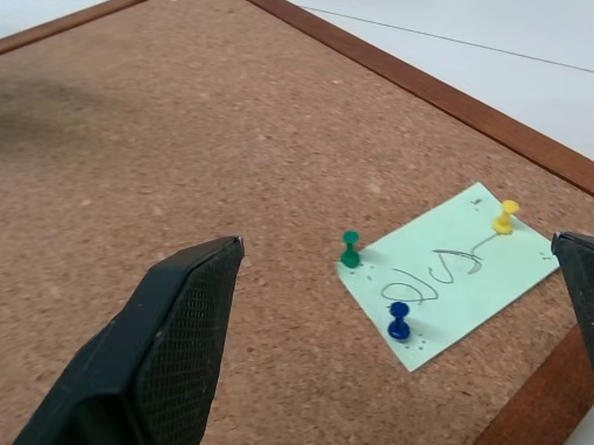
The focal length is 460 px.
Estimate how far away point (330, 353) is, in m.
0.15
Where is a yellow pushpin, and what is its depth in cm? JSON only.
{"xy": [506, 216], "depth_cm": 17.8}
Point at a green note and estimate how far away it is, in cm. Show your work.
Location: (452, 272)
Endpoints: (414, 219), (487, 320)
Apparent size = √((487 - 414)² + (320 - 219)²) = 125 px
Real size ≈ 5.0 cm
Depth = focal length · real size / apparent size = 460 · 5.0 / 125 = 18.4 cm
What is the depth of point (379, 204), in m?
0.20
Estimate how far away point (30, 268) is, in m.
0.18
